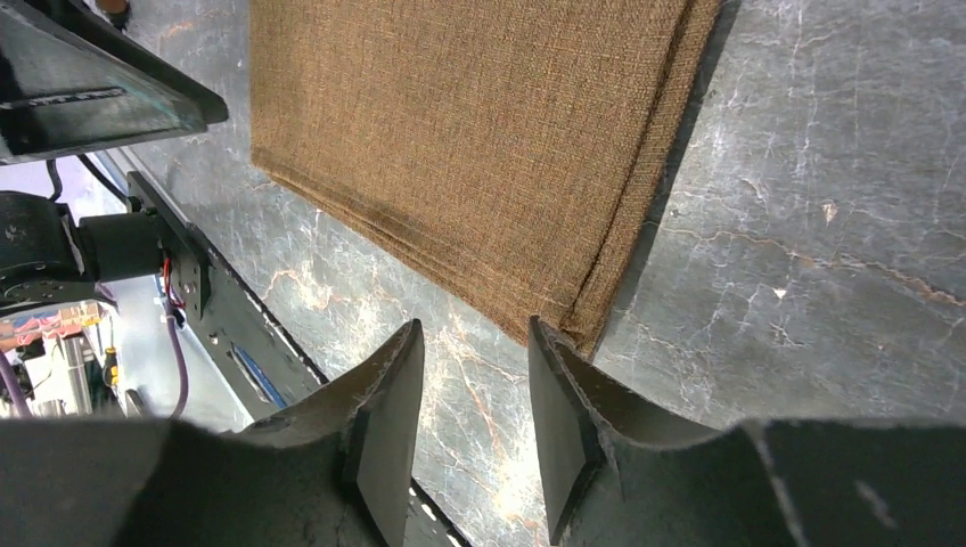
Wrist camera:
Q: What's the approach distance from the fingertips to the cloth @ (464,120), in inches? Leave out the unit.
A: 3.5
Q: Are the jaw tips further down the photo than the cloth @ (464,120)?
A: yes
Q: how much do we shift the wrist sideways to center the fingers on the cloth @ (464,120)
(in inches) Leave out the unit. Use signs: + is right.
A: -0.2
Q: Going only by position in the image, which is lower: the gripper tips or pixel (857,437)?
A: pixel (857,437)
